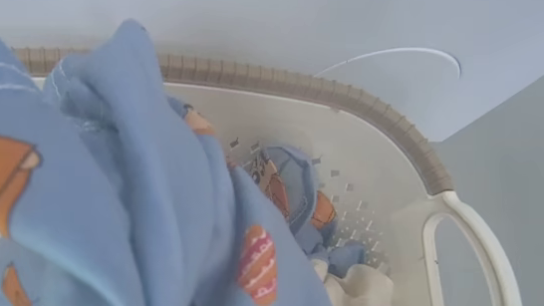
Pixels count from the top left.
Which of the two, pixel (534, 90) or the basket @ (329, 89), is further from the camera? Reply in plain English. Pixel (534, 90) is farther.
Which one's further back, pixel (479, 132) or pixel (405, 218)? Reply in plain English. Pixel (479, 132) is farther.
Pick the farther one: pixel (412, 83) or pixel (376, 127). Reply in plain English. Pixel (412, 83) lies farther out.
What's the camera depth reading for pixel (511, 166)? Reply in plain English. About 488 mm.
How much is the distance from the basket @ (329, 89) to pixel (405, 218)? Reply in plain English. The distance is about 80 mm.
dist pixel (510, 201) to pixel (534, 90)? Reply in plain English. 128 mm
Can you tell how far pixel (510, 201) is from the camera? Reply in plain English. Looks like 472 mm.
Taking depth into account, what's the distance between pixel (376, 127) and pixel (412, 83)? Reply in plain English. Straight line: 89 mm.
